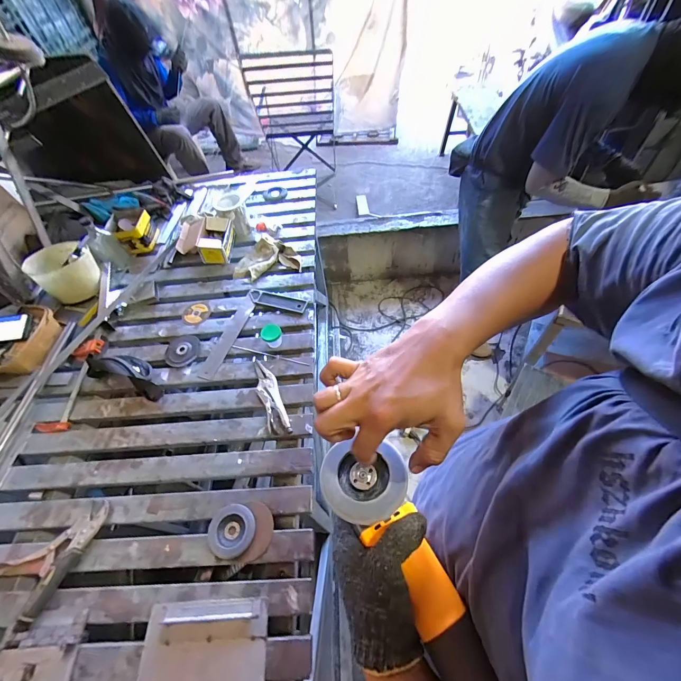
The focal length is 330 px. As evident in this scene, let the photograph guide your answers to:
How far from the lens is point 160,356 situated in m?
0.881

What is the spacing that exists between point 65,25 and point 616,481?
2800mm

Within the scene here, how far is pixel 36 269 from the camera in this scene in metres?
0.914

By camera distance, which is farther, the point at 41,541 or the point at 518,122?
the point at 518,122

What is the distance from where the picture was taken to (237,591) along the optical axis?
22.64 inches

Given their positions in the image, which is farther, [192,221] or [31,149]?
[31,149]

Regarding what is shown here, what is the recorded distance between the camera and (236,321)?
931mm

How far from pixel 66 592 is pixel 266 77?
208.9cm

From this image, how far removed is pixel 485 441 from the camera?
0.397m

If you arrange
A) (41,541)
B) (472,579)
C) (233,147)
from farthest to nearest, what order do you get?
(233,147) → (41,541) → (472,579)

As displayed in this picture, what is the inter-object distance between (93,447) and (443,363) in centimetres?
81.0

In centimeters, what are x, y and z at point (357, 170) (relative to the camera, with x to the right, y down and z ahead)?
(12.0, -122.8, 240.3)

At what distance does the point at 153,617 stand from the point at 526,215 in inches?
78.42

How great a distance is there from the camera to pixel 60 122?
3.646ft

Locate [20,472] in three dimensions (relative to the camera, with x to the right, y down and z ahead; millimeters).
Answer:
(-701, 289, 728)

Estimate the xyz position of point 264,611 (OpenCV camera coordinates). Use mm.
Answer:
(-127, 453, 556)

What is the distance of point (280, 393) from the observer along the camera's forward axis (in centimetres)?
78.3

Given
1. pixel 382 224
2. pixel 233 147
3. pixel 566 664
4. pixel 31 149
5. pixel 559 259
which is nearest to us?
pixel 566 664

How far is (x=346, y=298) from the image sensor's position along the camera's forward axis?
6.896ft

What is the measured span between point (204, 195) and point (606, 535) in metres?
1.445

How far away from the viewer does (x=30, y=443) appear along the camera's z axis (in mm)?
757

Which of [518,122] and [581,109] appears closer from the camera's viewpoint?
[581,109]

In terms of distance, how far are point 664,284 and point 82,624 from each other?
3.007 ft
